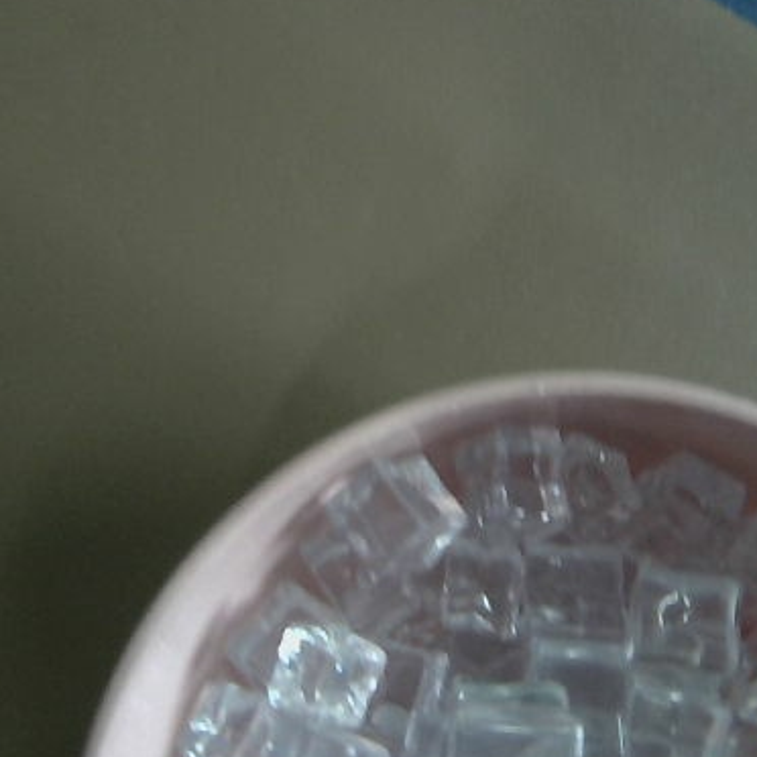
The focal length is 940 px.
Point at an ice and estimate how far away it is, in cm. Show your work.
Pixel: (330, 668)
Edge pixels: (277, 658), (377, 686)
Size in pixels = √((377 − 277)² + (686 − 658)²) = 104 px
Actual size ≈ 2.5 cm
Distance from the camera = focal length × actual size ÷ size in pixels = 940 × 2.5 ÷ 104 = 22.6 cm
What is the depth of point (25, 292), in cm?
28.3
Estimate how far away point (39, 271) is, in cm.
28.3
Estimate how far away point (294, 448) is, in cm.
28.3
